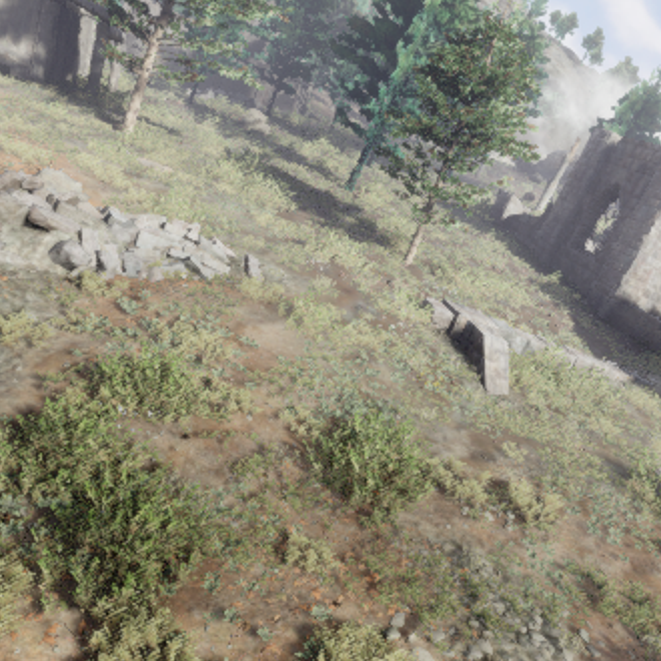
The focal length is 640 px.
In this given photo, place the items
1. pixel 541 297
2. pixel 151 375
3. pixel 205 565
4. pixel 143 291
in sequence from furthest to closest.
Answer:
1. pixel 541 297
2. pixel 143 291
3. pixel 151 375
4. pixel 205 565

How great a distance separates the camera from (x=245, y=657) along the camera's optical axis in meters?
6.44

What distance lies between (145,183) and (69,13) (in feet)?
46.3

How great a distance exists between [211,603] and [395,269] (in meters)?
13.8

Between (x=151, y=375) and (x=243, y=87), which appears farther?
(x=243, y=87)

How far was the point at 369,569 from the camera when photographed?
317 inches

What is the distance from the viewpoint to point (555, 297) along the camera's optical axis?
76.0 ft

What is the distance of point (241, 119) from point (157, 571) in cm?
3518

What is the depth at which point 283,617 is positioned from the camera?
7.02 metres

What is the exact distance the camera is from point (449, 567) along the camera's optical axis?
27.9ft

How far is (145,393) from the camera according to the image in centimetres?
908

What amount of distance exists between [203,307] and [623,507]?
8826mm

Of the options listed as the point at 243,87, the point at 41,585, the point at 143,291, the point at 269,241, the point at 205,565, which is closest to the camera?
the point at 41,585

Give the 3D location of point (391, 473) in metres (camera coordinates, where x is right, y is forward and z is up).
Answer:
(0.97, 9.72, -2.20)

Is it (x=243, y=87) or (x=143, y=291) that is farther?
(x=243, y=87)

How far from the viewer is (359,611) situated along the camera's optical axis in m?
7.04

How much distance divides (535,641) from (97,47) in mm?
26048

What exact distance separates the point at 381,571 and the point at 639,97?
132 ft

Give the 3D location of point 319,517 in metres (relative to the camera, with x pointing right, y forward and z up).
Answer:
(-0.12, 8.74, -2.56)

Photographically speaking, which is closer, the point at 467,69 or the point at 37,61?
the point at 467,69

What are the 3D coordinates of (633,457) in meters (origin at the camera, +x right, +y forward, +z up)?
(6.64, 13.36, -2.78)

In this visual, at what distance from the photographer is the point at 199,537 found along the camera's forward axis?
775 cm

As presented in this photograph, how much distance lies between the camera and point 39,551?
666cm
